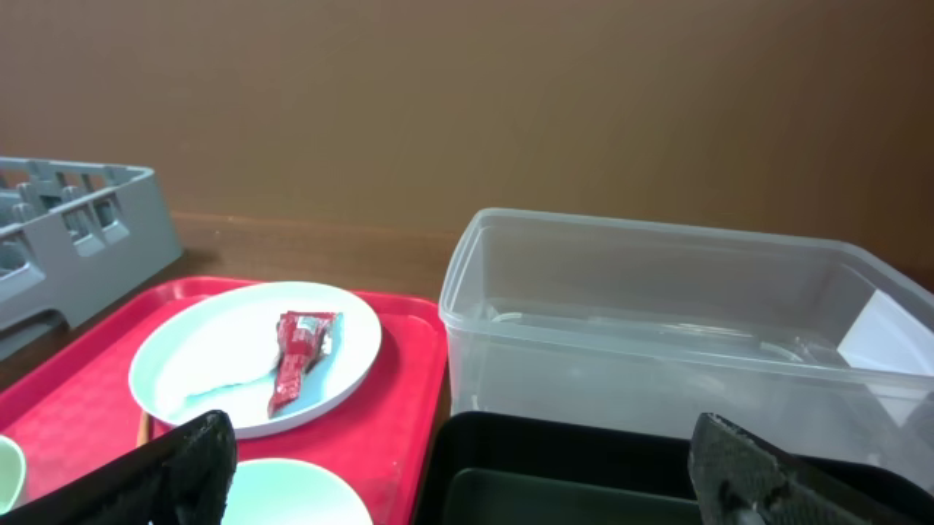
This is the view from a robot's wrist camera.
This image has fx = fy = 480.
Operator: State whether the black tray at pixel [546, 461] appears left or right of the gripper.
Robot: right
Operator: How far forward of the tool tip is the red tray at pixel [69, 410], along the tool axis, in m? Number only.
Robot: 0.188
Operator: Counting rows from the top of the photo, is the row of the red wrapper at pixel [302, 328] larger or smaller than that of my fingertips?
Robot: smaller
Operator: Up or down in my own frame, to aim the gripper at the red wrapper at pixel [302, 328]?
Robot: down
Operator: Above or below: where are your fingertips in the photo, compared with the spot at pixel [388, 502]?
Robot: above
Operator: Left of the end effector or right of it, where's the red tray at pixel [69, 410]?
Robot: left
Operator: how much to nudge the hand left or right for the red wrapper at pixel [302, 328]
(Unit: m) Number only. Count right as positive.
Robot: -0.137
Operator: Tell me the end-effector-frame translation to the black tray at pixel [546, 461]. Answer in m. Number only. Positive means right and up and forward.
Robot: (0.052, -0.165, 0.145)
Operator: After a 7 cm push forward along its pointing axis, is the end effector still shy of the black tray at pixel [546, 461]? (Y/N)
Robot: Y
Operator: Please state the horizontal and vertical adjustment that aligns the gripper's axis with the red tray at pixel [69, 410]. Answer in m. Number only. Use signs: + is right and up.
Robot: (-0.283, -0.166)
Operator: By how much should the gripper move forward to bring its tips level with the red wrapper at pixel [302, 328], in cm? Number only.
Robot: 26.7
